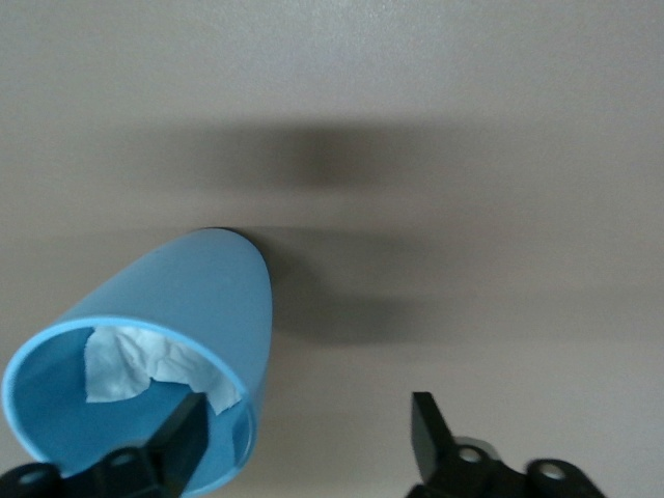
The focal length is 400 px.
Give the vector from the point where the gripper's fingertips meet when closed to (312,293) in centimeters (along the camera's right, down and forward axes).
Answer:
(-0.2, -4.0, 6.1)

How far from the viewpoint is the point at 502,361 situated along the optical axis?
24.6 cm

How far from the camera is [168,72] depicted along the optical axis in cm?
17.8

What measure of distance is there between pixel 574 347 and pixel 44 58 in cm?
31.5

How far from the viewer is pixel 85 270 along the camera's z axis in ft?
0.72

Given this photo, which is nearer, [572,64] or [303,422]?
[572,64]

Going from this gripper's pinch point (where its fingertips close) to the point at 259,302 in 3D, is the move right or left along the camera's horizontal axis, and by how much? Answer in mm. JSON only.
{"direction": "left", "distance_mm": 21}

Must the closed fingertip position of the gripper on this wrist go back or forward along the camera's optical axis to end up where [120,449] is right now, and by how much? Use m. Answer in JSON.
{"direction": "back", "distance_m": 0.056}

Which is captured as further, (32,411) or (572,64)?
(572,64)

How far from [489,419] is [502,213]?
14.6 cm

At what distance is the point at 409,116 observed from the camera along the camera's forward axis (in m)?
0.19

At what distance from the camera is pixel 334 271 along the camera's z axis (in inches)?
8.65

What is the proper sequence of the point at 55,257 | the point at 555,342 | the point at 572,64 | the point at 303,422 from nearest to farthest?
the point at 572,64
the point at 55,257
the point at 555,342
the point at 303,422

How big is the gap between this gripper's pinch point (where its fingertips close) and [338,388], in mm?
94

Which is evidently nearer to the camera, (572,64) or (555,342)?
(572,64)

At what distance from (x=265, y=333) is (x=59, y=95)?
5.69 inches

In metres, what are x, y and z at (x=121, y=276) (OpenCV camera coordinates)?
(-0.076, 0.008, 0.142)

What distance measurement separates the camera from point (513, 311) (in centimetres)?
23.1

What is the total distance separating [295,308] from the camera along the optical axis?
9.04 inches

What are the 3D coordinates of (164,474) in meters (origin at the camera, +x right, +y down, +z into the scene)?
(-0.049, 0.063, 0.114)

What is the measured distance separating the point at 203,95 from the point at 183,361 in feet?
0.40

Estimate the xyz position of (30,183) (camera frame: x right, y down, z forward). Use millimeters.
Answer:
(-152, -35, 199)

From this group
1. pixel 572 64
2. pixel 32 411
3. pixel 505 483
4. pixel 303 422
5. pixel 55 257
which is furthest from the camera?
pixel 303 422

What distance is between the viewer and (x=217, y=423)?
0.16 m

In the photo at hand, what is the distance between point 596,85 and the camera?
18.1cm

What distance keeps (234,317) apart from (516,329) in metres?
0.17

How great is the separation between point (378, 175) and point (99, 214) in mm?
144
